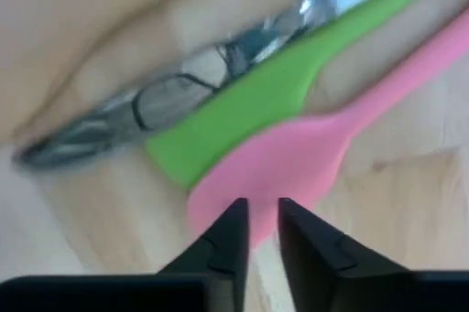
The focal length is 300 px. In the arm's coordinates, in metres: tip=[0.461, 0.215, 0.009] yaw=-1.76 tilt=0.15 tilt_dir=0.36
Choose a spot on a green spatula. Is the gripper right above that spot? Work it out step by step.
Green spatula: at (251, 101)
Where the gripper would land: (270, 208)
Offset right in the image ≈ -0.008 m
Offset up in the image ≈ 0.040 m
Image right, in the arm's axes = (cos(yaw), sin(yaw)) = (cos(-1.76), sin(-1.76)) = (-0.188, -0.982)
Image up, in the arm's axes = (-sin(yaw), cos(yaw)) = (0.982, -0.188)
Move = offset right * image right + offset up * image up = -0.008 * (-0.188, -0.982) + 0.040 * (0.982, -0.188) = (0.041, 0.000) m
Target = tip + move = (0.461, 0.215) + (0.041, 0.000) = (0.502, 0.215) m
Distance to move = sqrt(0.041^2 + 0.000^2) = 0.041 m
Lined up (within 0.02 m)? 0.041 >= 0.02, so no
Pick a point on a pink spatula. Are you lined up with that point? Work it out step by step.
Pink spatula: at (279, 165)
Where the gripper would land: (270, 208)
Offset right in the image ≈ 0.003 m
Offset up in the image ≈ 0.018 m
Image right, in the arm's axes = (cos(yaw), sin(yaw)) = (cos(-1.76), sin(-1.76)) = (-0.188, -0.982)
Image up, in the arm's axes = (-sin(yaw), cos(yaw)) = (0.982, -0.188)
Move = offset right * image right + offset up * image up = 0.003 * (-0.188, -0.982) + 0.018 * (0.982, -0.188) = (0.017, -0.006) m
Target = tip + move = (0.461, 0.215) + (0.017, -0.006) = (0.478, 0.209) m
Distance to move = sqrt(0.017^2 + (-0.006)^2) = 0.018 m
Lined up (within 0.02 m)? 0.018 < 0.02, so yes
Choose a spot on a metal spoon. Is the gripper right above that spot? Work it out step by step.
Metal spoon: at (159, 101)
Where the gripper would land: (270, 208)
Offset right in the image ≈ -0.041 m
Offset up in the image ≈ 0.041 m
Image right, in the arm's axes = (cos(yaw), sin(yaw)) = (cos(-1.76), sin(-1.76)) = (-0.188, -0.982)
Image up, in the arm's axes = (-sin(yaw), cos(yaw)) = (0.982, -0.188)
Move = offset right * image right + offset up * image up = -0.041 * (-0.188, -0.982) + 0.041 * (0.982, -0.188) = (0.048, 0.033) m
Target = tip + move = (0.461, 0.215) + (0.048, 0.033) = (0.509, 0.248) m
Distance to move = sqrt(0.048^2 + 0.033^2) = 0.058 m
Lined up (within 0.02 m)? 0.058 >= 0.02, so no
